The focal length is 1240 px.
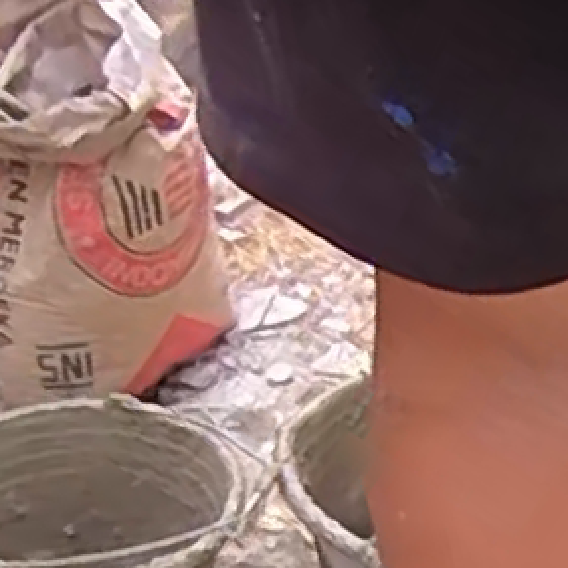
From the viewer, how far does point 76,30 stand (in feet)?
4.918

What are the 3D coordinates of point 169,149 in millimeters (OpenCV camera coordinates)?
(-123, -144, 1356)

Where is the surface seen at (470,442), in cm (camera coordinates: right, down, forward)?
(5.6, 4.8, 36.9)

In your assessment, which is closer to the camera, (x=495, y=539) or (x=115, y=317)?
(x=495, y=539)

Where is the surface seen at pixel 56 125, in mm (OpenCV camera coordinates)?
(-231, -160, 1293)

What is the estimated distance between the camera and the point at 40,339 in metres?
1.474

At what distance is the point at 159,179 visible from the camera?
53.71 inches

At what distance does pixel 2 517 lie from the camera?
1239mm

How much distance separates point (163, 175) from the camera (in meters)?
1.351

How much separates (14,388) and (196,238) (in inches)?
11.01

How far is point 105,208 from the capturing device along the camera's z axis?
4.428ft

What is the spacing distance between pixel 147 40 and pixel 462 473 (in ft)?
3.421

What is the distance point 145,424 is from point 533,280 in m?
0.909

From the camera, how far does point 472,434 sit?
0.368 metres

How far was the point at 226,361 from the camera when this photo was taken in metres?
1.598

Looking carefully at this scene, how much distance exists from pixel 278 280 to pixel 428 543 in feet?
4.441

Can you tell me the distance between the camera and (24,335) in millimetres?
1476

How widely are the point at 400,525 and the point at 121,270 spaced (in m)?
1.042

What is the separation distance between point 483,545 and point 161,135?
101.4cm
